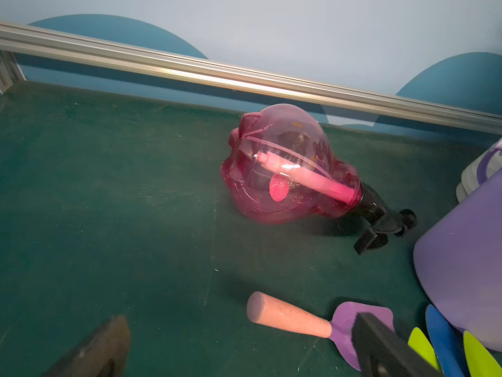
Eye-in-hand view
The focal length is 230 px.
Only counting the approach direction, the lilac plastic bucket located at x=497, y=258 is forward of the fingertip plane by 0.118 m.
Only counting the approach direction, the purple shovel located at x=270, y=312 is forward of the fingertip plane by 0.073 m.
In the photo, the lilac plastic bucket located at x=497, y=258 is found to the right of the gripper.
Lining my fingers up with the purple shovel located at x=270, y=312 takes a sideways move of 0.025 m to the right.
